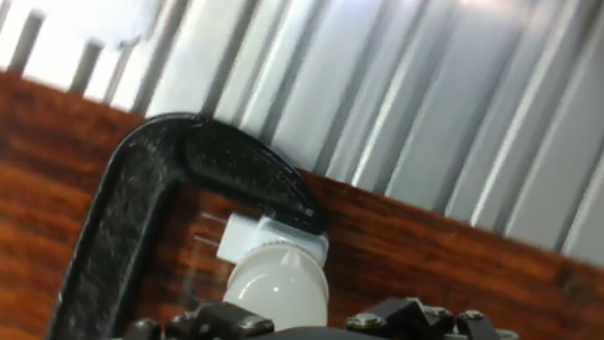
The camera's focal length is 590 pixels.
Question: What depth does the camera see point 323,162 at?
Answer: Approx. 37.2 cm

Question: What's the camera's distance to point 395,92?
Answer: Approx. 36.5 cm

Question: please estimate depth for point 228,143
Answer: Approx. 35.7 cm

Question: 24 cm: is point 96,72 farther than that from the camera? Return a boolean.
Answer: True

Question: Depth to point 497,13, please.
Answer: Approx. 35.8 cm

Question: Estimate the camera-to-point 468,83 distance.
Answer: Approx. 36.3 cm

